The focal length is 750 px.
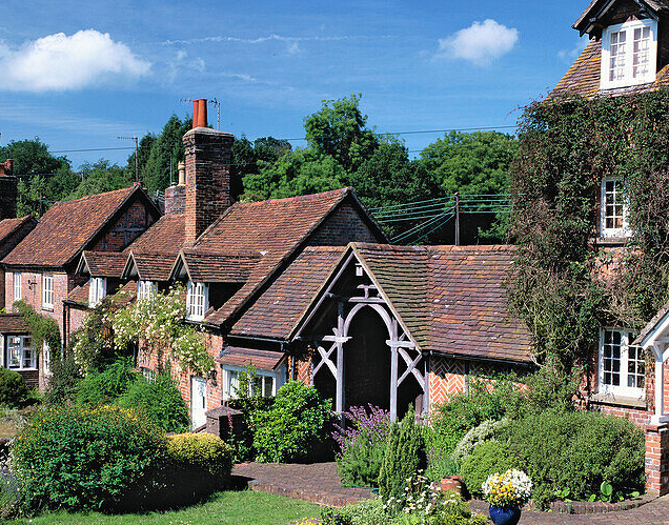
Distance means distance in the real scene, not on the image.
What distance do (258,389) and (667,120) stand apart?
1252 cm

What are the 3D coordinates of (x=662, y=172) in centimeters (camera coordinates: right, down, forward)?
(673, -185, 1566)

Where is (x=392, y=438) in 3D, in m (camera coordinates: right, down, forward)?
(1.16, 3.50, 14.97)

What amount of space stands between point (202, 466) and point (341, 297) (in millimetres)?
6370

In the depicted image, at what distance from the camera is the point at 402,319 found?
1937 centimetres

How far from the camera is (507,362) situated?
17231 mm

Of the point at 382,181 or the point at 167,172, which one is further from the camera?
the point at 167,172

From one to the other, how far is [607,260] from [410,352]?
6580mm

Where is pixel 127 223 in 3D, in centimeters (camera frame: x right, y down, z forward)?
(-975, -182, 3542)

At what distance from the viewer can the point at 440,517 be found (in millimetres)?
12256

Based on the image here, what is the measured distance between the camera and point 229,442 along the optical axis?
1966cm

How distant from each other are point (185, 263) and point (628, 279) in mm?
13868

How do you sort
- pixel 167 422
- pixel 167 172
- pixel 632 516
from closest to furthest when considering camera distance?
1. pixel 632 516
2. pixel 167 422
3. pixel 167 172

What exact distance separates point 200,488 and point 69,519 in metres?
3.18

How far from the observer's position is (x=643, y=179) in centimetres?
1584

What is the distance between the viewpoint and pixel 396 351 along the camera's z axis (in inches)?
778

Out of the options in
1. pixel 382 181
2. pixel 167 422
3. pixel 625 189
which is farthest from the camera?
pixel 382 181

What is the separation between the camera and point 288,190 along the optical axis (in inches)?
2326

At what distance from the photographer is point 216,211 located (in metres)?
30.2

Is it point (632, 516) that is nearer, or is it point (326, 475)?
point (632, 516)

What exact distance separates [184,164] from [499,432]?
20905 mm

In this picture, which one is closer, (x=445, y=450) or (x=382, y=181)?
(x=445, y=450)

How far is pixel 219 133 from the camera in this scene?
94.0ft
